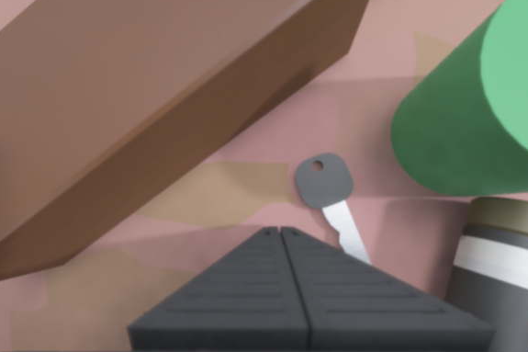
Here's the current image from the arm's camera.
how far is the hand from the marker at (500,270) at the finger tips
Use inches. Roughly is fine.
roughly 2 inches
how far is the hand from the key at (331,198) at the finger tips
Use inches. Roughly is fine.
roughly 1 inch
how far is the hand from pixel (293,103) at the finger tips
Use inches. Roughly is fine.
roughly 2 inches
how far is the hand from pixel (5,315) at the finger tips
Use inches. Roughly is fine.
roughly 5 inches
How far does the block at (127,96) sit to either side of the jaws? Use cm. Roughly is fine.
Roughly 4 centimetres to the left for the block at (127,96).
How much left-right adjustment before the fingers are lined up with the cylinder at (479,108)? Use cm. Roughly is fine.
4 centimetres to the right to line up with the cylinder at (479,108).
